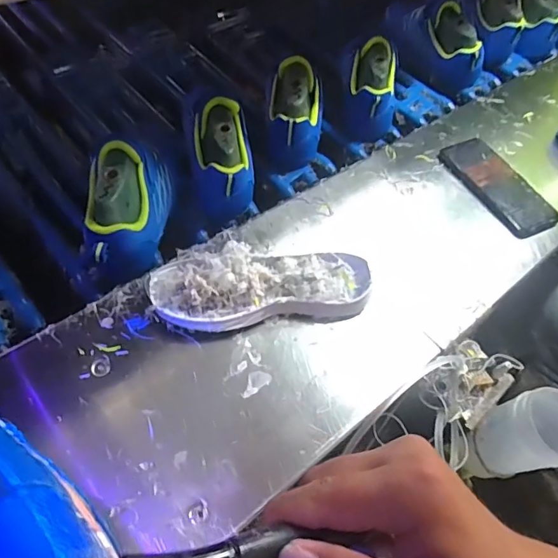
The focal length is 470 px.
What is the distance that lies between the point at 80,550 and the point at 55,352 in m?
0.266

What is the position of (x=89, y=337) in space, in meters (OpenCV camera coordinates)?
(-0.175, 0.054, 0.424)

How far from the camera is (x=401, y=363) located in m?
0.459

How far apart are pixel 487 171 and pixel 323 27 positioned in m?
0.510

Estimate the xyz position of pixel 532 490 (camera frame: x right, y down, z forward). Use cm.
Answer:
(58.5, 49.0, 109.4)

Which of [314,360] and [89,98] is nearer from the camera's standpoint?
[314,360]

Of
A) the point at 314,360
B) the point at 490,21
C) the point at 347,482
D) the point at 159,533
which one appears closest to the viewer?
the point at 347,482

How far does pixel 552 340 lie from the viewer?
721 mm

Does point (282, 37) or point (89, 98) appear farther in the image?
point (282, 37)

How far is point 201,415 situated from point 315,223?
0.258m

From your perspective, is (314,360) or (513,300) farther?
(513,300)

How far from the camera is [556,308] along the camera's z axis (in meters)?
0.717

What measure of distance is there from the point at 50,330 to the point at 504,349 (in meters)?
0.683

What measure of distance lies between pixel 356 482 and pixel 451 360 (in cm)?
27.9

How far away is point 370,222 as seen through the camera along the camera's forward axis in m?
0.564

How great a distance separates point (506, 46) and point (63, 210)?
792 mm

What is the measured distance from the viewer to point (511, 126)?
2.322 feet

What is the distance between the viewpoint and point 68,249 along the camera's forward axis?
52.1 cm

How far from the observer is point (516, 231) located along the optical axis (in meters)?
0.584

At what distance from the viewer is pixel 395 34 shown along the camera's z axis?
2.878ft

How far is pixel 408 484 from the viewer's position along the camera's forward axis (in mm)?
202

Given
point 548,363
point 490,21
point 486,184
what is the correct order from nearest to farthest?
point 486,184, point 548,363, point 490,21

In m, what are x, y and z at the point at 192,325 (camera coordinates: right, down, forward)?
(-0.079, 0.043, 0.423)
